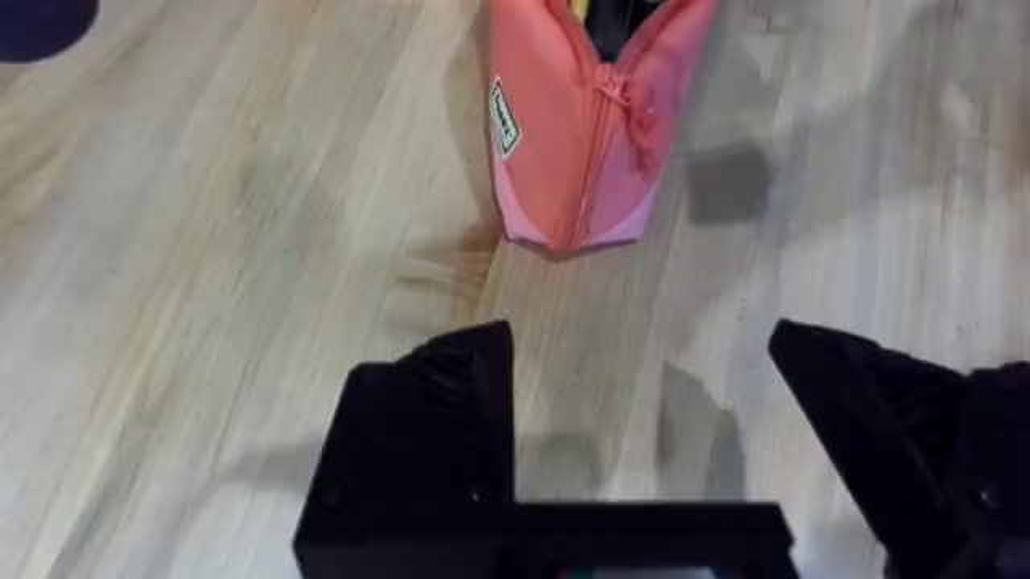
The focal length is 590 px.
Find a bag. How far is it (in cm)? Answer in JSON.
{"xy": [588, 94], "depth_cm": 24.4}
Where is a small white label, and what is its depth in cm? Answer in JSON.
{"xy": [506, 127], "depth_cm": 29.6}
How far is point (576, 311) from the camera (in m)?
0.311
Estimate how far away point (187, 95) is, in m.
0.323
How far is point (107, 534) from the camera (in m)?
0.257
